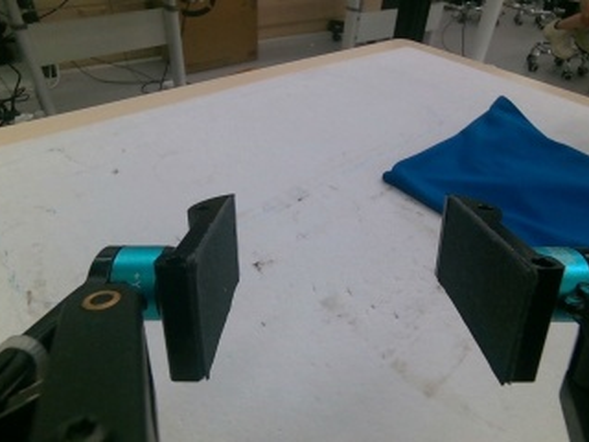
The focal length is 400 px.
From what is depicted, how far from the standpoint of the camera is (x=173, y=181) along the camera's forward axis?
0.318 m

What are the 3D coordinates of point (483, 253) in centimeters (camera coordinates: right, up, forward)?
(4.2, -0.7, 8.8)

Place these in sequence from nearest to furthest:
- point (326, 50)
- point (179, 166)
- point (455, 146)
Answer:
point (179, 166) < point (455, 146) < point (326, 50)

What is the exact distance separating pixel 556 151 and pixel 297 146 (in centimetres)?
23.8

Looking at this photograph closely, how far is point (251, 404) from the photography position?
184 mm

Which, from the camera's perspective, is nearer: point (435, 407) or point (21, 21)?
point (435, 407)

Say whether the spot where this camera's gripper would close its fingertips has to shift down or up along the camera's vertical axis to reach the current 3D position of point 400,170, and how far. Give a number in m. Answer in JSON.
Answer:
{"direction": "up", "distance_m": 0.049}

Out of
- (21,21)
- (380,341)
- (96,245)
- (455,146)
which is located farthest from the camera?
(21,21)

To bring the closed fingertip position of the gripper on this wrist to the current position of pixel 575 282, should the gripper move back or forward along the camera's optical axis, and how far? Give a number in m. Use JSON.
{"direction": "back", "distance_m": 0.034}

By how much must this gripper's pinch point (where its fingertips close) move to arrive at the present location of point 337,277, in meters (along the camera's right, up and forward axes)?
(0.015, -0.027, 0.135)

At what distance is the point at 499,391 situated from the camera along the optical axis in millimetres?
194

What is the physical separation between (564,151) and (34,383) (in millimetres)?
419

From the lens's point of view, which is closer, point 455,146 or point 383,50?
point 455,146

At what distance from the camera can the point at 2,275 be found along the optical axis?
0.235m

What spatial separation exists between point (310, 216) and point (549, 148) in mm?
243

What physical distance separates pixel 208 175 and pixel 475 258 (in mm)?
263

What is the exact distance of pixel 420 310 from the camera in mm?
231

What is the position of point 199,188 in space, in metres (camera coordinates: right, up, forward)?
(-0.073, 0.025, 0.312)

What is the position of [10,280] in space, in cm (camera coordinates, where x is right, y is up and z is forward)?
(-16.4, -3.5, 23.3)

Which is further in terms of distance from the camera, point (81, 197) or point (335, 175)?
point (335, 175)

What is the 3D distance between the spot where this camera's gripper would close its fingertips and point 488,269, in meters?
0.041

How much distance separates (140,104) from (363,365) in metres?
0.355

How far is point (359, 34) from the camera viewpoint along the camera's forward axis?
2168mm

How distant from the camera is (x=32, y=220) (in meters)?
0.274

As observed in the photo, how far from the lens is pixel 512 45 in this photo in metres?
3.152

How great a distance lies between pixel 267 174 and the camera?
1.091ft

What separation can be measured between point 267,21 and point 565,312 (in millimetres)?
3002
